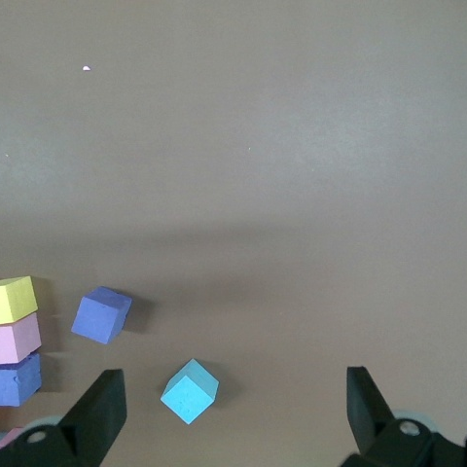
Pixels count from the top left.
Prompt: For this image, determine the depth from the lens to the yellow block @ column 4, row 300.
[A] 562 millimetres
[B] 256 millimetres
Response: [A]

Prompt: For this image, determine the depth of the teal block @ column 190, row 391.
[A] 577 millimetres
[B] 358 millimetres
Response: [A]

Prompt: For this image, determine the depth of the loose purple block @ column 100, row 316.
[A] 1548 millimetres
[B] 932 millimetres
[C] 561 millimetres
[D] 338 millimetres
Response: [C]

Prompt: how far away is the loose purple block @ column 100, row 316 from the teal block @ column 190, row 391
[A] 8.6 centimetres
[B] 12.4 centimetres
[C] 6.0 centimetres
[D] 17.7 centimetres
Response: [D]

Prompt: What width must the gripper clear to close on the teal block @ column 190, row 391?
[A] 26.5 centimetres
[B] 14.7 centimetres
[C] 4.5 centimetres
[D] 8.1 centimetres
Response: [D]

